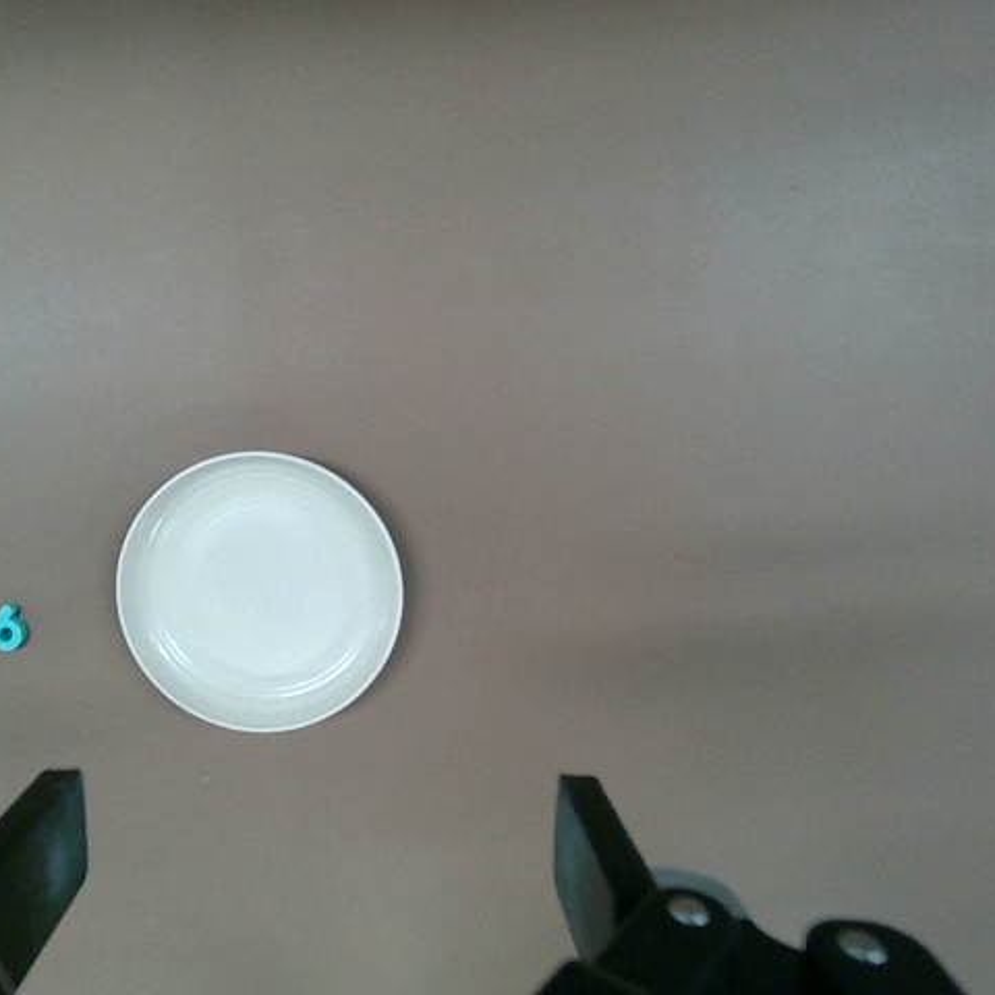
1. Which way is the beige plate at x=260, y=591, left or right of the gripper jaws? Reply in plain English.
My answer: left.
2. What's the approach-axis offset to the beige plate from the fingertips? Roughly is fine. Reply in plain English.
16 inches from the fingertips.
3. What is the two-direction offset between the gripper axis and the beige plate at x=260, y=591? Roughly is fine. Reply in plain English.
It's 3 inches left and 2 inches down.
